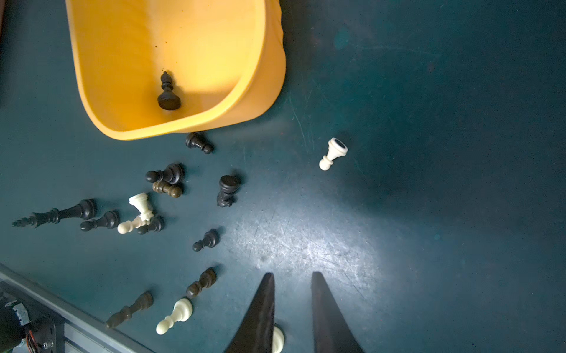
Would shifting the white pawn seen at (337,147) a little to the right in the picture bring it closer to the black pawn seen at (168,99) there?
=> No.
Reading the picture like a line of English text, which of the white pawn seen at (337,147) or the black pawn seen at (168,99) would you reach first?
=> The black pawn.
